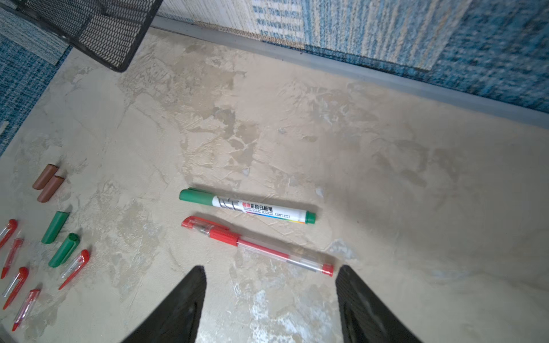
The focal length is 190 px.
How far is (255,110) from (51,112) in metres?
0.405

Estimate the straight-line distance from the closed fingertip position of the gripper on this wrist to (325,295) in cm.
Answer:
8.5

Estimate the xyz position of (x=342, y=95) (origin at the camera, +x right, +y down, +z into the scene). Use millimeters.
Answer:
(71, -68, 191)

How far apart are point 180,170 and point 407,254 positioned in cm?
23.1

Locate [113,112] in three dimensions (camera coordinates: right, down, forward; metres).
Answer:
(-0.240, -0.080, 0.294)

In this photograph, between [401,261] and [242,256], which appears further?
[242,256]

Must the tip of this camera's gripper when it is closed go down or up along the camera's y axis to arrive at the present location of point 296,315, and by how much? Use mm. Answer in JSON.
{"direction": "down", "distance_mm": 60}

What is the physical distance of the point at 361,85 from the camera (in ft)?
0.618

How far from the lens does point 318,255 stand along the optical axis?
161 millimetres

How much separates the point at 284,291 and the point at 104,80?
40.8 centimetres

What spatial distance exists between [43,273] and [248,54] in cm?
37.7

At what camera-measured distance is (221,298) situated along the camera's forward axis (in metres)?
0.177

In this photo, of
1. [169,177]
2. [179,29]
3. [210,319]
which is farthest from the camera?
[179,29]

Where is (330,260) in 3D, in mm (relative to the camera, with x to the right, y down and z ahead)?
(49, 70, 158)

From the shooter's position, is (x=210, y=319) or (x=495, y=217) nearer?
(x=495, y=217)

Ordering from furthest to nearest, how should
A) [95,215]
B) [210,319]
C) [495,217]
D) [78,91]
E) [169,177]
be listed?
1. [78,91]
2. [95,215]
3. [169,177]
4. [210,319]
5. [495,217]

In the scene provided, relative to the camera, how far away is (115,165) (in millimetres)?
264

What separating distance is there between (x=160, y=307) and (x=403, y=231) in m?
0.162

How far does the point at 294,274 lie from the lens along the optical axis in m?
0.163

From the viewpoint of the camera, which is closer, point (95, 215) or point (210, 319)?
point (210, 319)

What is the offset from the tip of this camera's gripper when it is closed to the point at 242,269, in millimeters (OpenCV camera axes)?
(-25, 36, 83)

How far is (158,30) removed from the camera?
314mm

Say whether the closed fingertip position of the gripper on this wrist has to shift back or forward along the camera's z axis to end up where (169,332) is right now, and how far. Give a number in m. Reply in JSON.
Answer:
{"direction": "back", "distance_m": 0.031}

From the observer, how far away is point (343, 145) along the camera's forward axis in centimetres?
17.9

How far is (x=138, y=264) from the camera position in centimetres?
21.3

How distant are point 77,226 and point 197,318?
0.283m

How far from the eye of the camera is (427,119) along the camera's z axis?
0.536 feet
